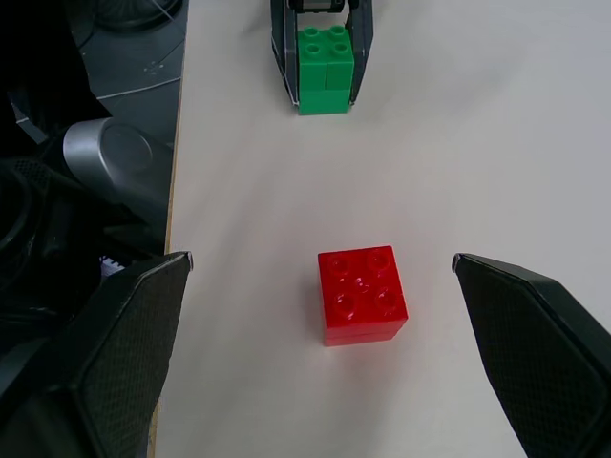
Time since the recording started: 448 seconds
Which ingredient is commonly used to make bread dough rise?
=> Yeast
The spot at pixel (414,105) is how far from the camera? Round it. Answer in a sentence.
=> Seen from the camera, the spot at pixel (414,105) lies at a depth of 24 centimetres.
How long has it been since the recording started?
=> It has been 448 seconds since the recording started.
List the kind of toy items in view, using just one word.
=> Bricks
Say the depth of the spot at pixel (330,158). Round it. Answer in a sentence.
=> The image puts the spot at pixel (330,158) at a depth of 22 centimetres.
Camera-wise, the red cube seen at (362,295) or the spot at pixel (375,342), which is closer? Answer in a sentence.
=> The red cube seen at (362,295) and the spot at pixel (375,342) differ in depth, and the closer of them is the red cube seen at (362,295).
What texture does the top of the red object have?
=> Raised round studs
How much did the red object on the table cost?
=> I can't tell its price from the photo.
